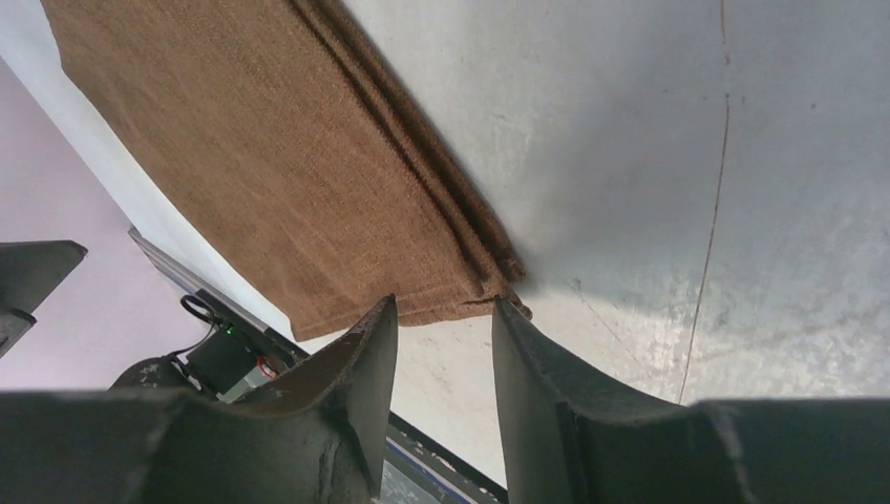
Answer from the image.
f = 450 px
Suppose you drive the end effector forward by 4 centimeters. Would you still come up short of the cloth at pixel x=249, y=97? Answer: yes
What's the left-right separation from the fingertips to the cloth in centimetres? Roughly is fine. Just the number. Count right as positive. Answer: -8
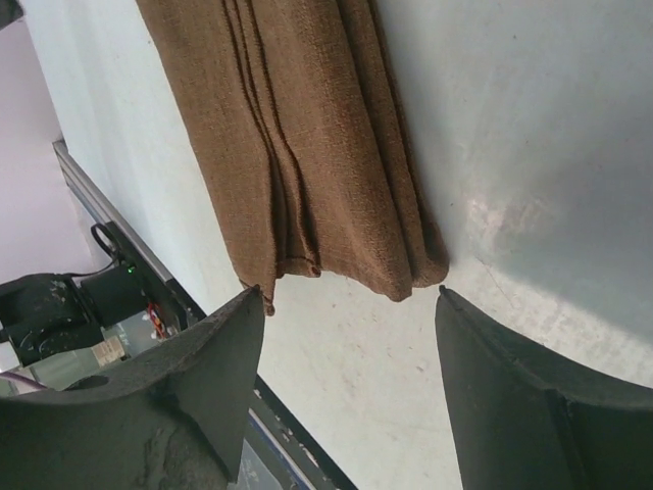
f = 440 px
Suppose you drive the end effector forward by 20 centimeters. Would you still come up short of the cloth at pixel x=275, y=65? Answer: no
What's the left-right separation from the fingertips to the cloth at pixel x=275, y=65 in centimetres? Roughly is fine. Just the number. Positive means right. Answer: -3
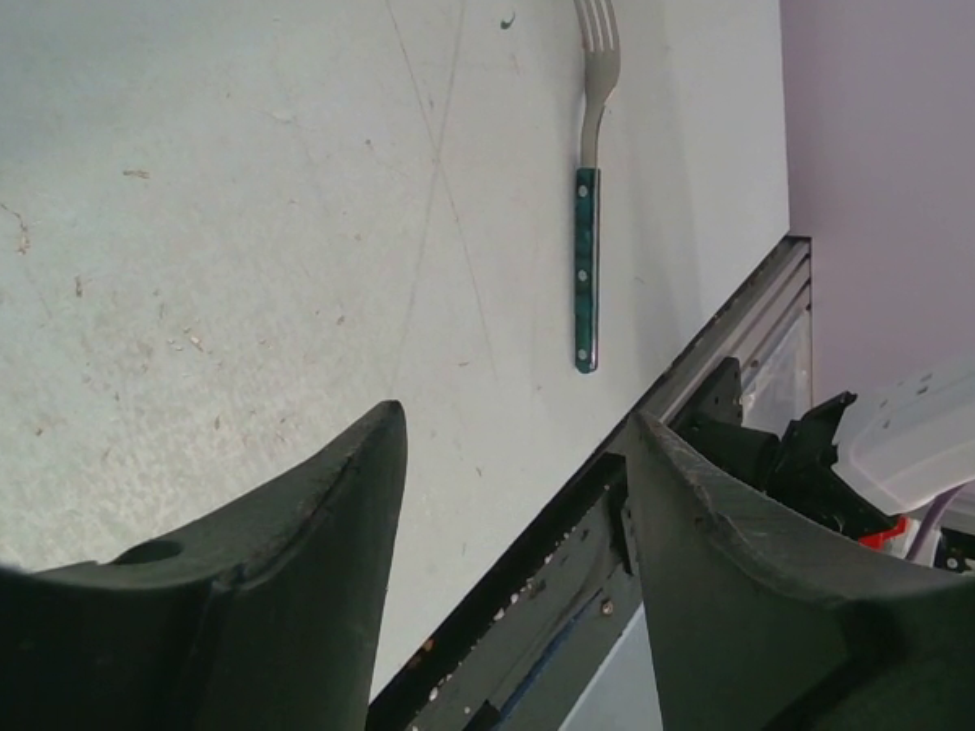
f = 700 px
Suppose you drive the end effector forward by 50 centimeters. Would you still come up short of the fork? Answer: no
What's the left-right separation from the fingertips to the fork in centimetres? Roughly is fine. Just the number. Use signs: + is right. Answer: 4
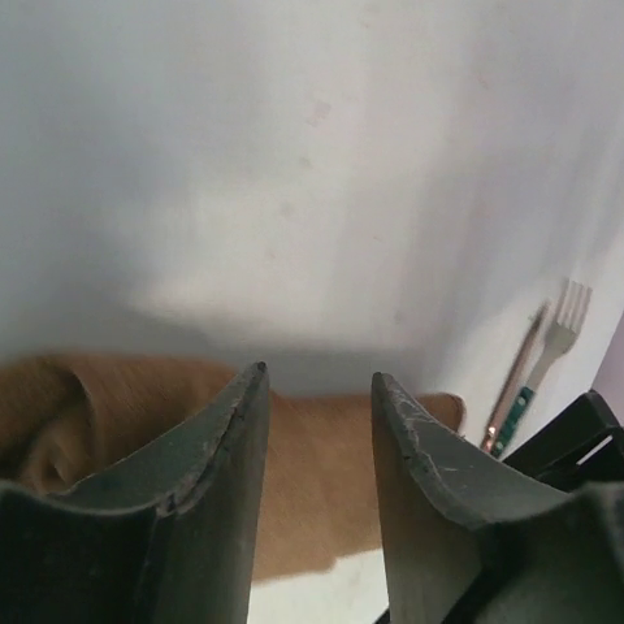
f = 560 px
Suppose you drive the end effector forward by 40 centimeters. Would you still come up short of the fork? Answer: no
What's the left-right separation from the fingertips to the fork in centimetres? Roughly is fine. Just the number. Use signs: + is right. Answer: 20
